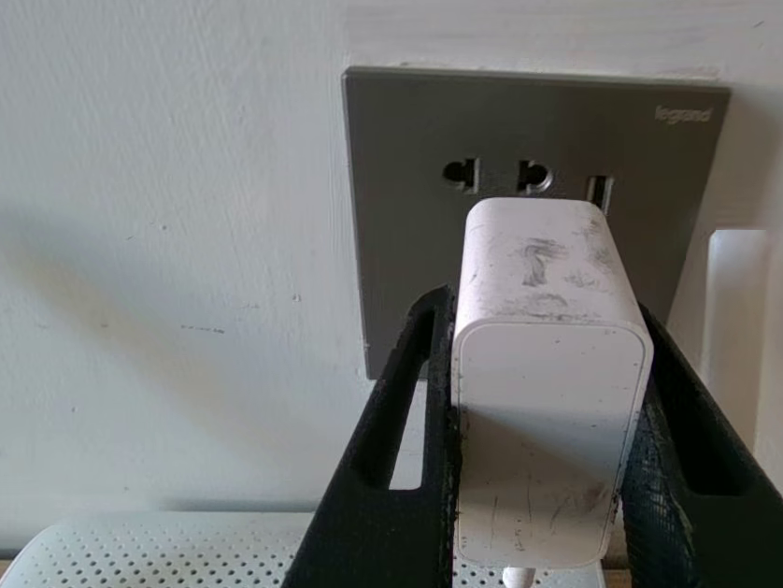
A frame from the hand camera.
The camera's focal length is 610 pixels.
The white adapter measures 3.0 cm across.
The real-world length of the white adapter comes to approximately 7.3 cm.
